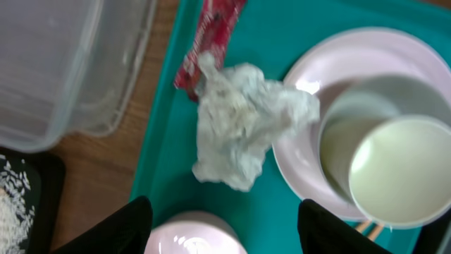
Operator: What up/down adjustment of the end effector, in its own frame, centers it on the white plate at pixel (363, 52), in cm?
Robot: up by 4.1 cm
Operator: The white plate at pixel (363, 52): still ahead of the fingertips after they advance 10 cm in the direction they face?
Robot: yes
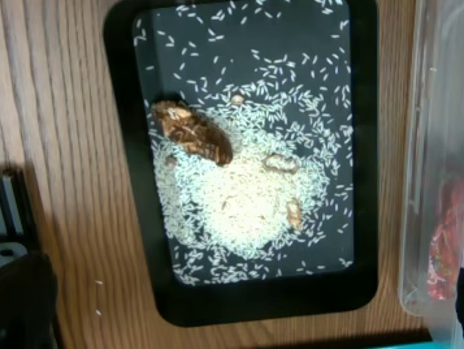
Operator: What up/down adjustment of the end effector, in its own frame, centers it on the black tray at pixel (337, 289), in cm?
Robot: down by 23.9 cm
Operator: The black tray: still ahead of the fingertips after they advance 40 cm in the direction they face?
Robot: no
